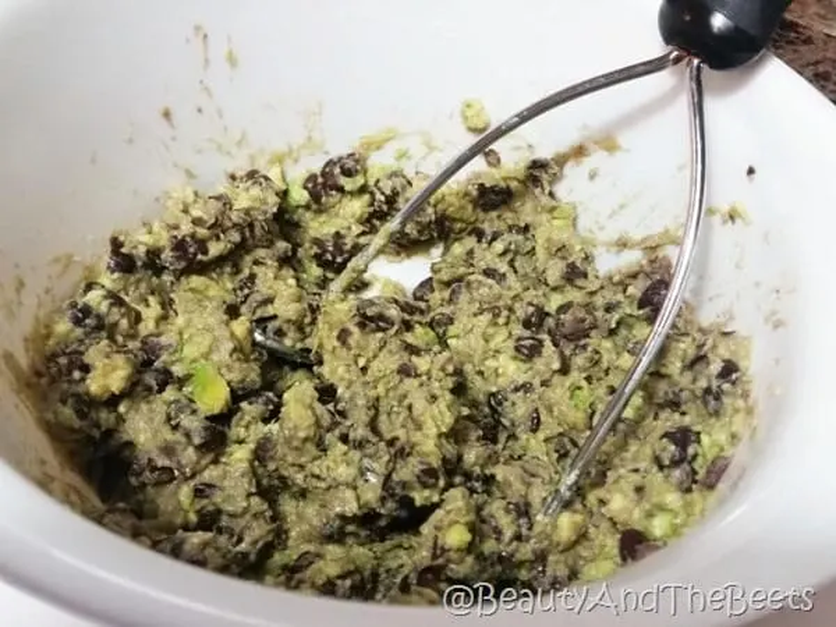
Seen from the camera, the masher wire near <677, 271> lies at a depth of 0.384 meters.
Between the point at <184, 255> and the masher wire near <677, 271>, the distance is 0.122 meters.
The distance from the camera to the point at <184, 255> is 0.406 meters.
The range from the camera to the point at <722, 109> is 0.382 meters.
The point at <577, 489> appears at a camera distance of 0.380 meters.
Measured from the camera, the point at <729, 379> is 0.379 meters away.
